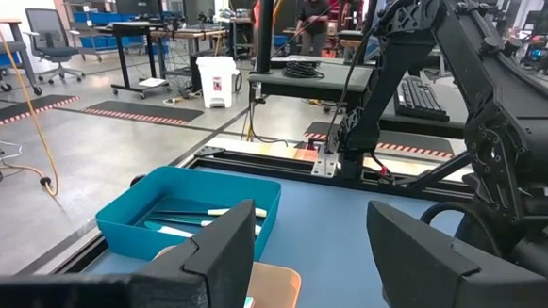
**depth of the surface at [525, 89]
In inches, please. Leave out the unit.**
9.6

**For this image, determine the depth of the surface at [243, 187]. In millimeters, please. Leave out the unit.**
577

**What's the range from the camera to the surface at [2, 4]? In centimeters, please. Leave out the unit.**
400.8

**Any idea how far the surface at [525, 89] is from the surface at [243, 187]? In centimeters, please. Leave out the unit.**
44.1

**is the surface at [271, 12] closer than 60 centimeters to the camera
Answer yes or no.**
no

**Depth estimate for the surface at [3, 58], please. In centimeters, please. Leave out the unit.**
366.3

